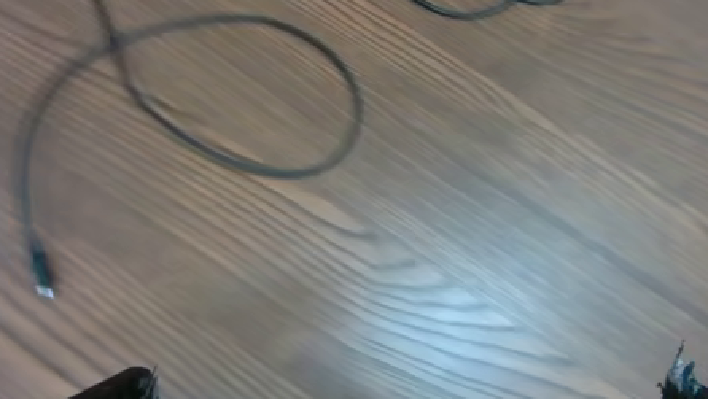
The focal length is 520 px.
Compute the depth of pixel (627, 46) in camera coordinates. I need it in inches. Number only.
17.0

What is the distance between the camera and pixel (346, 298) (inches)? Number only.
14.9

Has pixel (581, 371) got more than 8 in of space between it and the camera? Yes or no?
Yes.

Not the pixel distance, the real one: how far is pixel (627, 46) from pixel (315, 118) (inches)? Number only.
11.0

